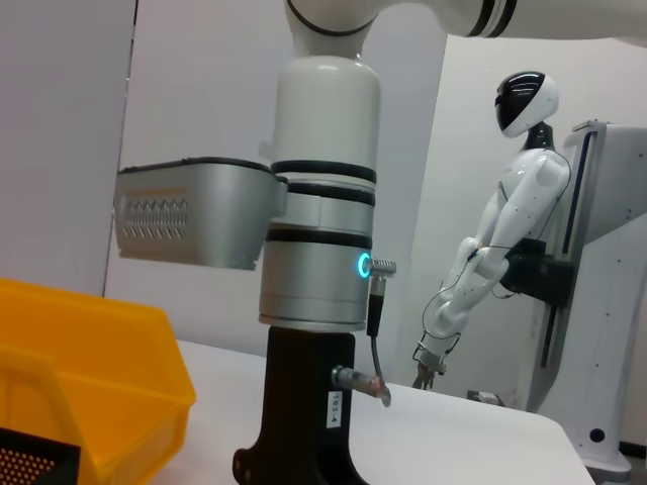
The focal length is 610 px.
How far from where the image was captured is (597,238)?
1862 mm

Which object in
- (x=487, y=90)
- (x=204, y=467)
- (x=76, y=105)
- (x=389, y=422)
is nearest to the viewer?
(x=204, y=467)

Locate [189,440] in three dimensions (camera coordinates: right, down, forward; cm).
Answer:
(-10.8, 16.5, 52.5)

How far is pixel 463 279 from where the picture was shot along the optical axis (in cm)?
185.4

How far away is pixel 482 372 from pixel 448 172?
0.803 meters

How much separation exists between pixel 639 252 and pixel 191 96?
5.030 ft

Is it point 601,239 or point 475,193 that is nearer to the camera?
point 601,239

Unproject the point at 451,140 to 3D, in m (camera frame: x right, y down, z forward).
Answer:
(0.529, -0.412, 2.430)

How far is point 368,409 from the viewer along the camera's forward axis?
656 mm

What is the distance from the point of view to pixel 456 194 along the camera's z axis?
2455 millimetres

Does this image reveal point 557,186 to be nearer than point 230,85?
No

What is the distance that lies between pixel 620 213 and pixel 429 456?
60.34 inches

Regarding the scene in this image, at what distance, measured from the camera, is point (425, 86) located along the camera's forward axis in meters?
0.767

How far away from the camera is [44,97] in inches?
30.89

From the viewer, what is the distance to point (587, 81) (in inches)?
89.64

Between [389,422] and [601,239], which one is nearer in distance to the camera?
[389,422]

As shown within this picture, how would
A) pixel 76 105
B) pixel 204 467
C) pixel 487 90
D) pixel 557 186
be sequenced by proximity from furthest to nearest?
pixel 487 90 > pixel 557 186 > pixel 76 105 > pixel 204 467

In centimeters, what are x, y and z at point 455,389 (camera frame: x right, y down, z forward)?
(54.9, 57.3, 245.4)

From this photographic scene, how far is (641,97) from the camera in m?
2.266

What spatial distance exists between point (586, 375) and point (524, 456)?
146.0 cm

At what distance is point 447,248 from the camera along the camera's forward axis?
8.172ft

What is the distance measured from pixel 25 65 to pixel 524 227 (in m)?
1.401

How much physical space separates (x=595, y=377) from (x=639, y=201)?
54.4 centimetres
